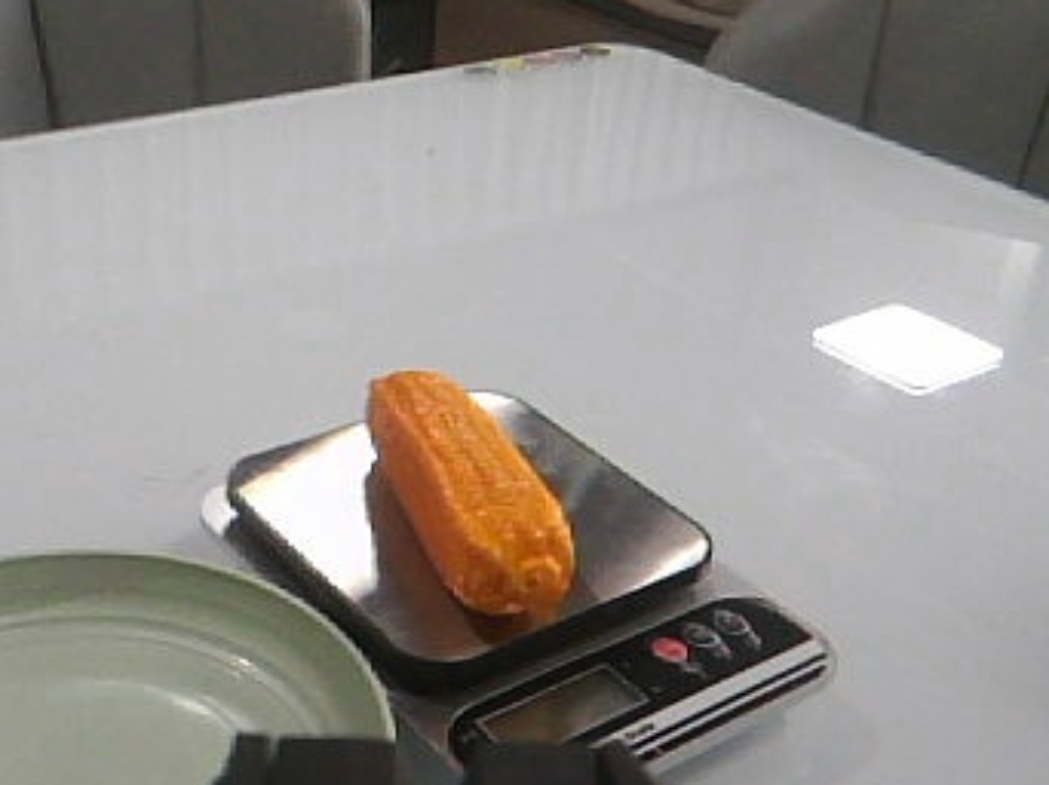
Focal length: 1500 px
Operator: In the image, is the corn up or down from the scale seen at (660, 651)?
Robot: up
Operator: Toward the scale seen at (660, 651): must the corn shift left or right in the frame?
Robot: right
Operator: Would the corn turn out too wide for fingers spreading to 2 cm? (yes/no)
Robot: yes
